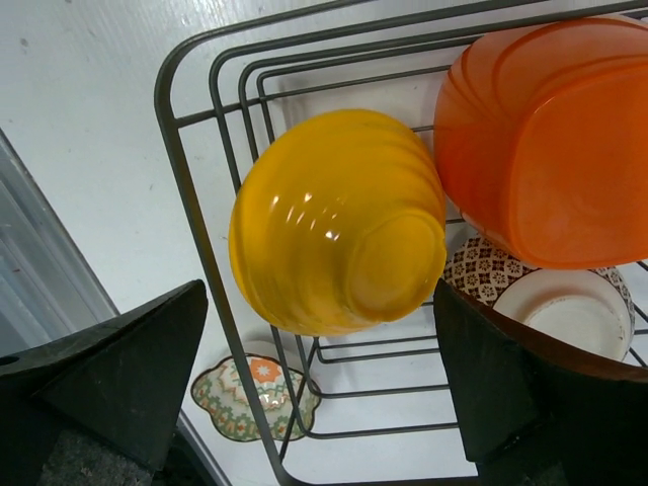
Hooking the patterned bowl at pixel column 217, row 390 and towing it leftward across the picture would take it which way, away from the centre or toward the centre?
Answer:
away from the centre
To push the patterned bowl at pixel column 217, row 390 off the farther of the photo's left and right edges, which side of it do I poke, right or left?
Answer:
left
